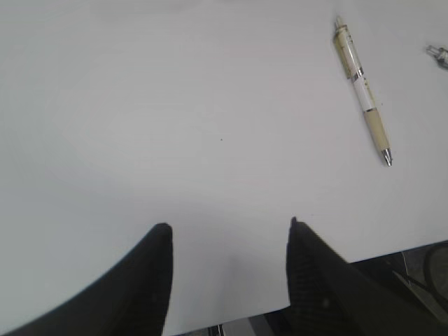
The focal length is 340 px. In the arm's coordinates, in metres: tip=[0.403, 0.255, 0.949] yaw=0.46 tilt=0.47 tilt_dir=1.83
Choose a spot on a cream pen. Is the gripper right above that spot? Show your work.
Cream pen: pixel (362, 87)
Spot straight below the gripper: (206, 211)
Offset right in the image ≈ 0.143 m
Offset up in the image ≈ 0.115 m
Image right, in the arm's axes = (cos(yaw), sin(yaw)) = (cos(0.46), sin(0.46)) = (0.896, 0.444)
Image up, in the arm's axes = (-sin(yaw), cos(yaw)) = (-0.444, 0.896)
Move = offset right × image right + offset up × image up = 0.143 × (0.896, 0.444) + 0.115 × (-0.444, 0.896) = (0.077, 0.167) m
Goal = tip + move = (0.403, 0.255) + (0.077, 0.167) = (0.480, 0.422) m
Length of the move = √(0.077² + 0.167²) = 0.184 m
Lined up (within 0.02 m)? 0.184 ≥ 0.02, so no
